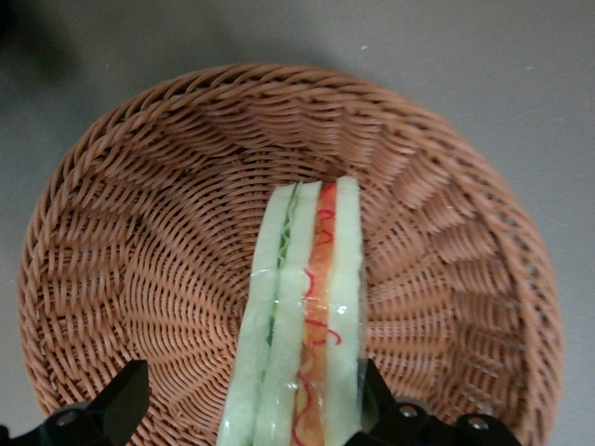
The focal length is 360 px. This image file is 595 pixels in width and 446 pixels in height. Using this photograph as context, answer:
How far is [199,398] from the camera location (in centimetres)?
24.7

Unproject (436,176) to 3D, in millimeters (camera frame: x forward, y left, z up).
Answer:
(177, -67, 26)

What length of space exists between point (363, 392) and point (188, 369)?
0.154m

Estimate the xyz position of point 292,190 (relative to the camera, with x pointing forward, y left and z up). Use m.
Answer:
(0.197, 0.004, 0.020)

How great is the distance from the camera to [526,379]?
0.570 feet

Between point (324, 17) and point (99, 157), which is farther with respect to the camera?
point (324, 17)

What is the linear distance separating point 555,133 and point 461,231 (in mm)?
85

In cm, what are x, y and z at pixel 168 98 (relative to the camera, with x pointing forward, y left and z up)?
(17.4, 6.3, 6.3)

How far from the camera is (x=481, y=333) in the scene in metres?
0.198

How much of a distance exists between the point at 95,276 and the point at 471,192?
222 mm

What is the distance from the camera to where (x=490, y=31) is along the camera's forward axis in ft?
0.663

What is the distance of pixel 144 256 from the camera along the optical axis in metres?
0.236

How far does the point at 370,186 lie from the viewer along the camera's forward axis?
208 mm

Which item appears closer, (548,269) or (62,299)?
(548,269)

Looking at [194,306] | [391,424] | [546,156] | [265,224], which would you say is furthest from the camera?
[194,306]

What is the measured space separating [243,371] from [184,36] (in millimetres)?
203

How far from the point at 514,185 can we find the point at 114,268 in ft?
0.828

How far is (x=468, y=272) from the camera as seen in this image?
0.197 metres

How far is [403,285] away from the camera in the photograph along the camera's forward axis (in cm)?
22.2

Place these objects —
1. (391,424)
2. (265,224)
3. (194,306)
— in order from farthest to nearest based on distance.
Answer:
(194,306) > (265,224) > (391,424)

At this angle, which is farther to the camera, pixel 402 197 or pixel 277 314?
pixel 402 197

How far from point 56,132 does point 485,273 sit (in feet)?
0.943

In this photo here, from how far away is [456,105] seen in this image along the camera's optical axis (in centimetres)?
21.0
